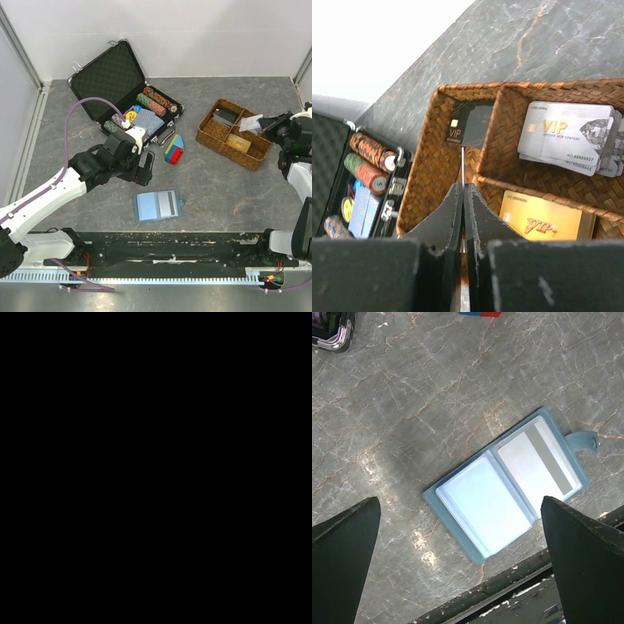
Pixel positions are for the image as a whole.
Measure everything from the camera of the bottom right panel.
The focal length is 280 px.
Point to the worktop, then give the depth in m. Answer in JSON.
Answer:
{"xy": [314, 409], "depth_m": 0.261}

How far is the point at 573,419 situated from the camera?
0.306 meters

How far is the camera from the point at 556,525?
12.8 cm

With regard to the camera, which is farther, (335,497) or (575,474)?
(575,474)

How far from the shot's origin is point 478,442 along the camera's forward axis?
293 millimetres

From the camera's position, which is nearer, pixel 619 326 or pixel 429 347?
pixel 429 347

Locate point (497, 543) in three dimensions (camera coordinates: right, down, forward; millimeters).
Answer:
(32, 81, 301)

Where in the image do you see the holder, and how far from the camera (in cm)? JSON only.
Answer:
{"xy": [507, 484], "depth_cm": 29.5}

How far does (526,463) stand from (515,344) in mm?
120

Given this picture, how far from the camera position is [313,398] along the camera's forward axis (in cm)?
25.9

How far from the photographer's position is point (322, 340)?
220 millimetres

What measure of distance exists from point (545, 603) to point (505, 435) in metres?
0.211

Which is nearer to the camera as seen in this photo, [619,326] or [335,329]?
[335,329]

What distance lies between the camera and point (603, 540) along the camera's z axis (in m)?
0.088

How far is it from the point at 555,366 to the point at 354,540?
0.262 metres

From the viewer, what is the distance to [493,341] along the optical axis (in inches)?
10.95

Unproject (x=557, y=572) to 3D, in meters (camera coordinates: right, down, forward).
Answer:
(0.040, 0.047, 0.126)

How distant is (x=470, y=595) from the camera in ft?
1.062

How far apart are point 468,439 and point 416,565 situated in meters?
0.146
